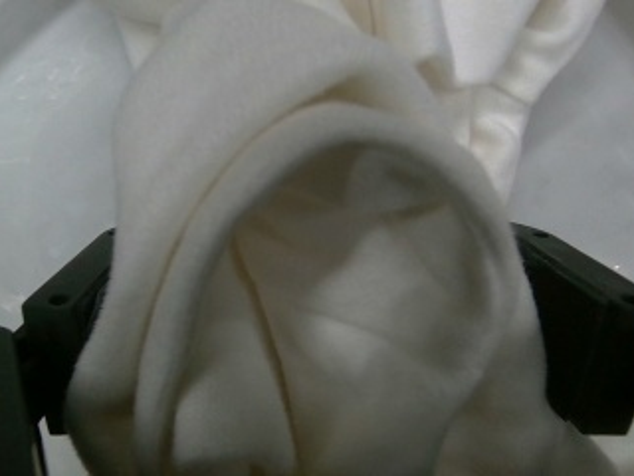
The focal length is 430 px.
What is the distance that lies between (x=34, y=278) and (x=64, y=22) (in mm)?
74

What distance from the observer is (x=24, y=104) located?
0.389 ft

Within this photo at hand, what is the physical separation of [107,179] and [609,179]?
132 mm

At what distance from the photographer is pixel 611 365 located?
0.232ft

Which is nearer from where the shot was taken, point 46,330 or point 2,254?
point 46,330

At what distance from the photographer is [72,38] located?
11.8 cm

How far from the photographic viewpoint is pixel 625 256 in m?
0.110

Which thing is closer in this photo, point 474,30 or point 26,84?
point 474,30

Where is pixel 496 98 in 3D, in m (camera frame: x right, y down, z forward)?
(0.033, -0.026, 0.082)

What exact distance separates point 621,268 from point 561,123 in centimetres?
3.9

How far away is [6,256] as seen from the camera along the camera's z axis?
0.389 feet

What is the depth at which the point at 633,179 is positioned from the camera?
11.0 cm

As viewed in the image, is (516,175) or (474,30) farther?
(516,175)

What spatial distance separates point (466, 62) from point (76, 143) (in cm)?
10.5

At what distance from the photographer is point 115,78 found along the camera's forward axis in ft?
0.385

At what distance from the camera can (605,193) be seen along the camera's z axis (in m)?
0.110

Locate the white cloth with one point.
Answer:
[317,246]

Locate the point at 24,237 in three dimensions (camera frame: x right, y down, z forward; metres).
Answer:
(-0.085, 0.000, 0.118)
